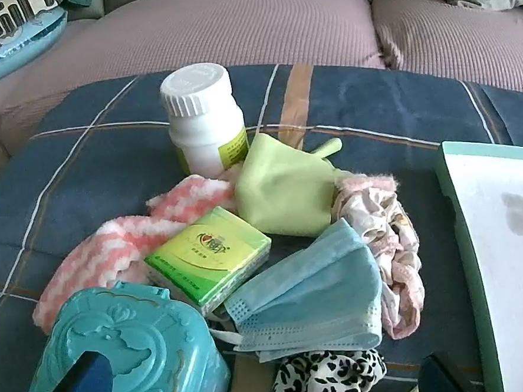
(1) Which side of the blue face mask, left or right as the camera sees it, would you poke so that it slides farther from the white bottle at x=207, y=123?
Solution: left
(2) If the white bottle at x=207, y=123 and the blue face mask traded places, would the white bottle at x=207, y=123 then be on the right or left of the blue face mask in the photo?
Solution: right
